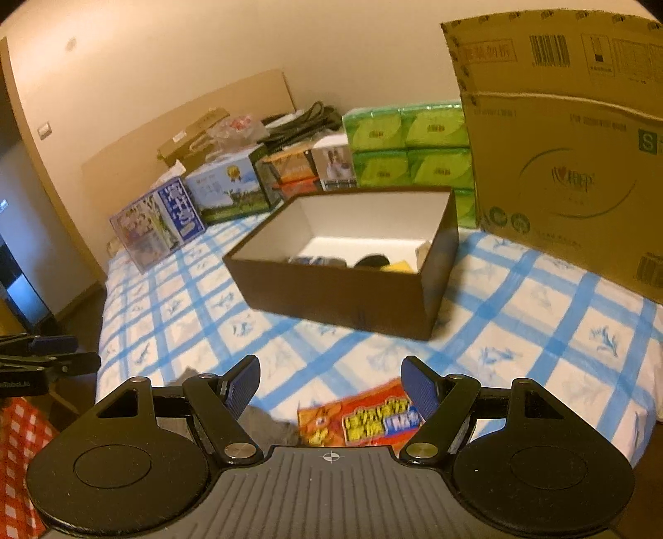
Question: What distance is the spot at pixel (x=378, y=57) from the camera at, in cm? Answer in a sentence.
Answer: Relative to the camera, the spot at pixel (x=378, y=57) sits at a depth of 104.9 centimeters.

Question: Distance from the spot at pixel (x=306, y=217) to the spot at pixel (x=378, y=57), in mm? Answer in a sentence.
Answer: Between the spot at pixel (x=378, y=57) and the spot at pixel (x=306, y=217), the distance is 930 millimeters.

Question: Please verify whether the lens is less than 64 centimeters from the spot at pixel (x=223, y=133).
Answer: no

